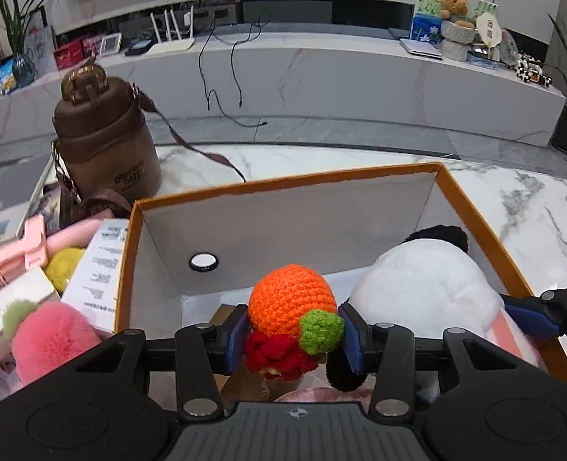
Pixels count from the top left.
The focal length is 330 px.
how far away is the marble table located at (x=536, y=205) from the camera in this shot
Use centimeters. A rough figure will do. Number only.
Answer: 35
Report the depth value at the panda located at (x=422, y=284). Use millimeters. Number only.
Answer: 131
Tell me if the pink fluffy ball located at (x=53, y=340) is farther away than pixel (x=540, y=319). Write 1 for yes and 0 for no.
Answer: 1
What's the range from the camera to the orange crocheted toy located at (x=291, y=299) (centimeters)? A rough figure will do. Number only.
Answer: 13
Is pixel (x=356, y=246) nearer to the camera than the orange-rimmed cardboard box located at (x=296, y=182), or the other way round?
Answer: orange-rimmed cardboard box located at (x=296, y=182)
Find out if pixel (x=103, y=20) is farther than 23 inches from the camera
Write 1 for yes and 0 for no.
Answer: 1
